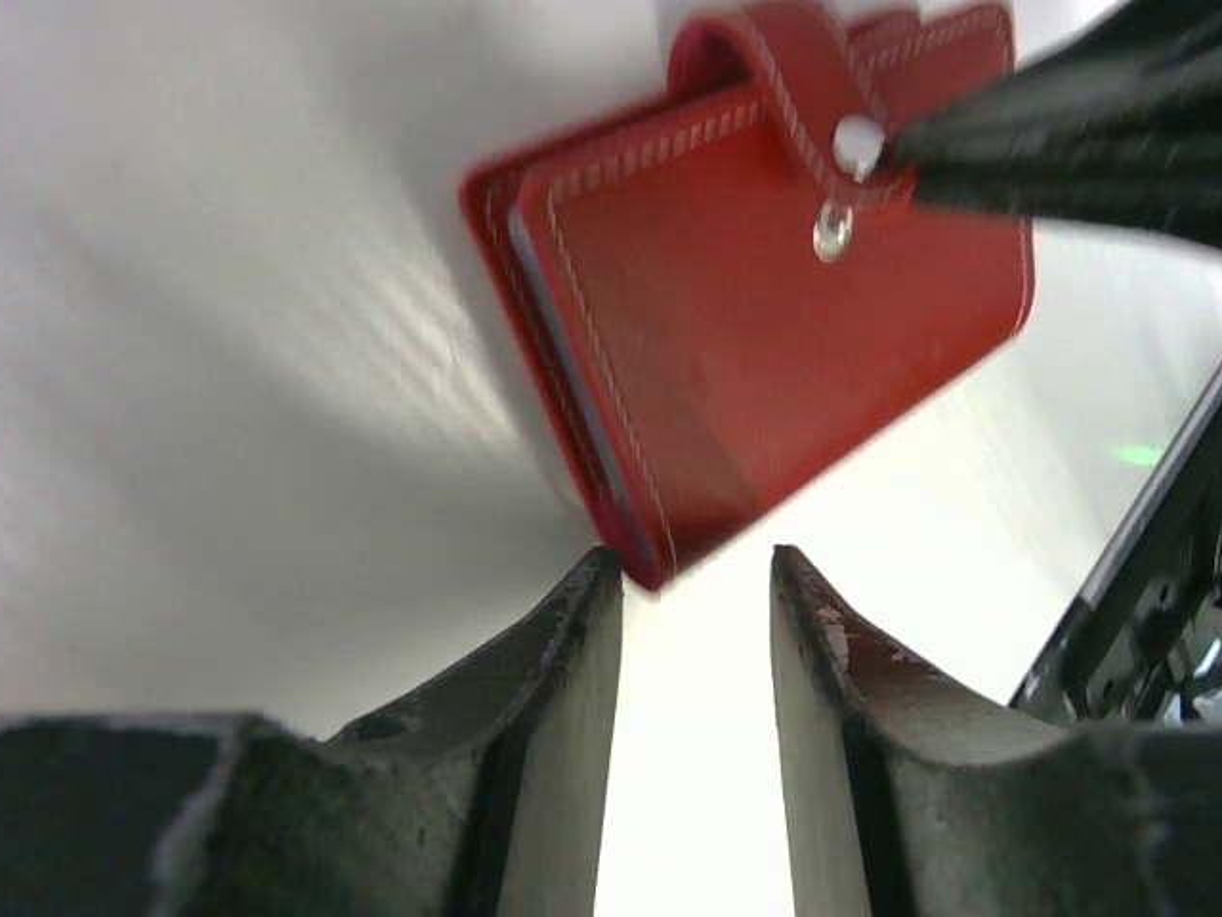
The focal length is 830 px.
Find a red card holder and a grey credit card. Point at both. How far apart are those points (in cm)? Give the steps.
Red card holder: pixel (739, 339), depth ≈ 13.4 cm
Grey credit card: pixel (514, 218), depth ≈ 11.4 cm
Offset in the image plane ≈ 3.5 cm
Depth offset = 13.4 - 11.4 = 2.0 cm
Straight-line distance = √(offset in the image plane² + depth offset²) = √(3.5² + 2.0²) = 4.0 cm
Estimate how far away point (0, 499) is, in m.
0.098
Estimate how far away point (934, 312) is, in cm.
15.8
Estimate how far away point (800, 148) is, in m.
0.126
